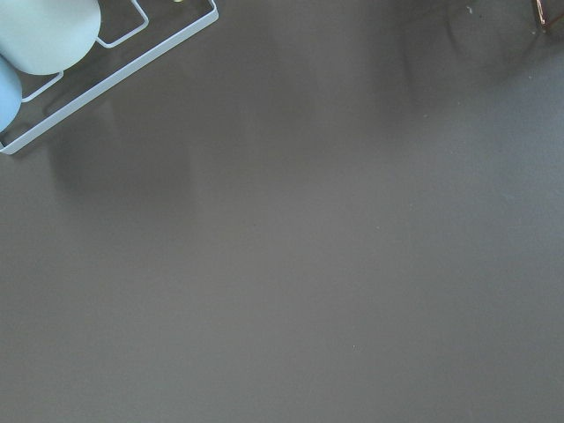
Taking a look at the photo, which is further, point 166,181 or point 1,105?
point 166,181

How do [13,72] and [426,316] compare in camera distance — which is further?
[426,316]

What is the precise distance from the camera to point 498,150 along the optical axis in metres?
0.355

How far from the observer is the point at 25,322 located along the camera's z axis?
13.96 inches

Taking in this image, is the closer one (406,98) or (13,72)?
(13,72)

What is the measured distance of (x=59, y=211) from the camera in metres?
0.358

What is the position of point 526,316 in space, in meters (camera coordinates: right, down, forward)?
(0.209, 0.088, 0.350)

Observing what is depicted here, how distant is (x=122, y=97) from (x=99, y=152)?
0.053m

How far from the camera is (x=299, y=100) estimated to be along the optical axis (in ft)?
1.177

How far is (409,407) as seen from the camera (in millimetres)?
348

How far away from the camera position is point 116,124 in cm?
36.0

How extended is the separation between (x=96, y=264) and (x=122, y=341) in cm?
7.0

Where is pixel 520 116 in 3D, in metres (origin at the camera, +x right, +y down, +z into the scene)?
(0.207, -0.085, 0.356)

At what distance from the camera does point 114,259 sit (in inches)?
14.01

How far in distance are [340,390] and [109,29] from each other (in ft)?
1.221

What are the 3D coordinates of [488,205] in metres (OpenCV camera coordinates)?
(0.178, -0.007, 0.354)

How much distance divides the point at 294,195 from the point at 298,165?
0.086 ft

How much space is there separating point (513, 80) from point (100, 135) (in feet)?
1.195

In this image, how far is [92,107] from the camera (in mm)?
361

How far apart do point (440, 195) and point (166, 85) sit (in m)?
0.257

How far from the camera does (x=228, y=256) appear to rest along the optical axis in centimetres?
35.5
